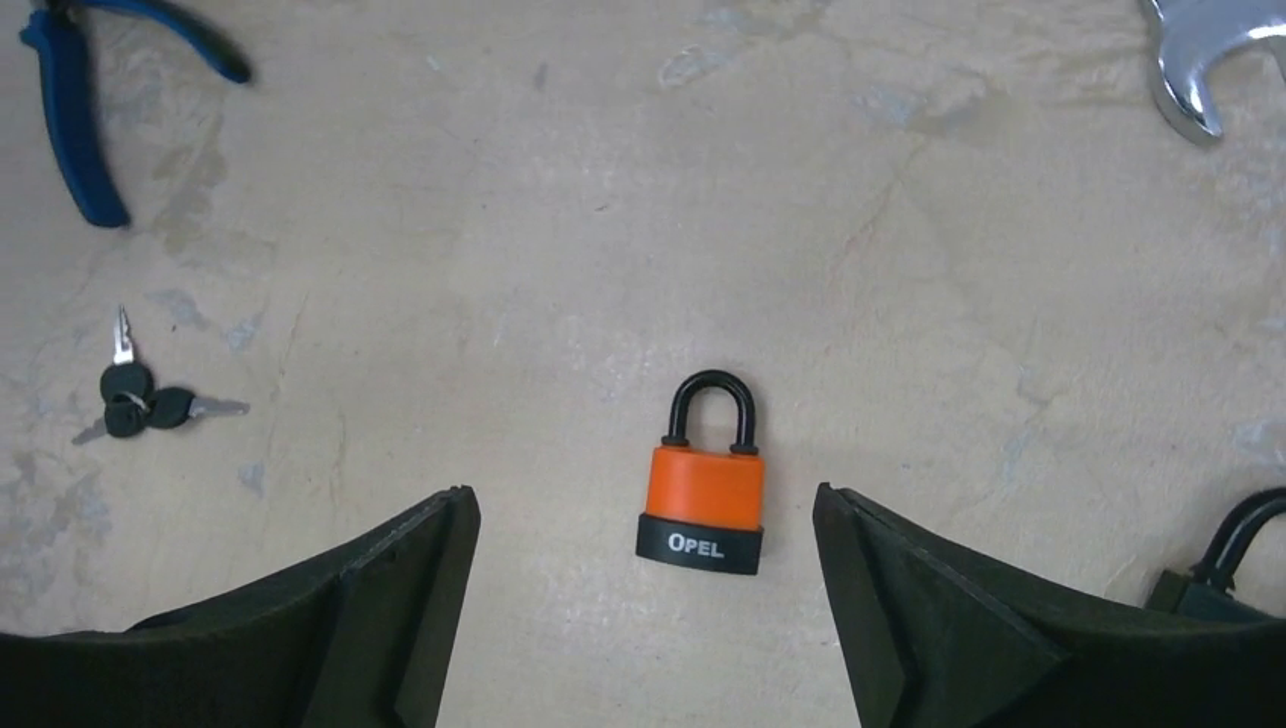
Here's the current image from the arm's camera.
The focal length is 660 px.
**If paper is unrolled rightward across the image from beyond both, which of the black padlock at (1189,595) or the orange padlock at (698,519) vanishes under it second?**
the black padlock

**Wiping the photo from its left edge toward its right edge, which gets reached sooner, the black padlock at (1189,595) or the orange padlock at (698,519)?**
the orange padlock

